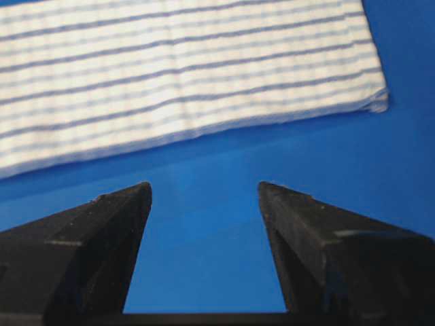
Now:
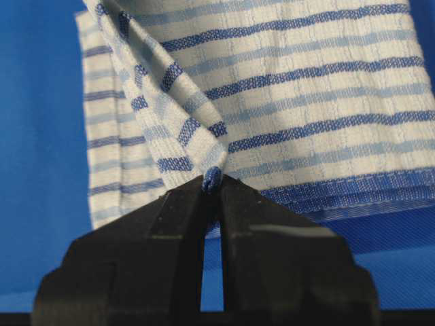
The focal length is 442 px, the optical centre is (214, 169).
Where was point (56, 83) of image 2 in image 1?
out of view
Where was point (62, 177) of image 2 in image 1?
out of view
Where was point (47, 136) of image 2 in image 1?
out of view
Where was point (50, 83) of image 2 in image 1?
out of view
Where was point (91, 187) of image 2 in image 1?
out of view
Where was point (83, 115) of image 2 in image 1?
out of view
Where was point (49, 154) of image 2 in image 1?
out of view
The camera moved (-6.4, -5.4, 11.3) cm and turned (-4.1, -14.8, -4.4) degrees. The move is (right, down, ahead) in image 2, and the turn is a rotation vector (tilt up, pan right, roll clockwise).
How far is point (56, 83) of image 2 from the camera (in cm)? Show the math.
Same point in image 1: out of view, so can't triangulate
Depth by eye ≈ 25.2 cm
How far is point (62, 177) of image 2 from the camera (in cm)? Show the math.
Same point in image 1: out of view, so can't triangulate
Depth by eye ≈ 23.6 cm
